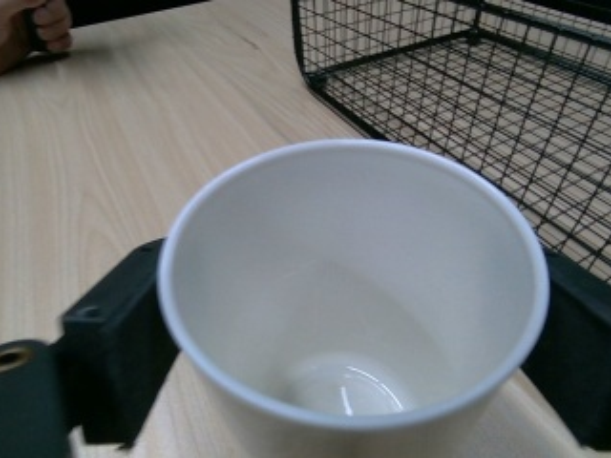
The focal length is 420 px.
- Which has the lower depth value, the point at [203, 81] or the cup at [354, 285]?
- the cup at [354, 285]
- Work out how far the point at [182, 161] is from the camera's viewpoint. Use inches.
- 11.2 in
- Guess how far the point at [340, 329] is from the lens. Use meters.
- 0.133 m
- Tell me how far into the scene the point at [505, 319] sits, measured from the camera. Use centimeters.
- 7.6 cm
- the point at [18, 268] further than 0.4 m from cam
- no
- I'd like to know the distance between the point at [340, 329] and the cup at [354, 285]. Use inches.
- 0.9 in
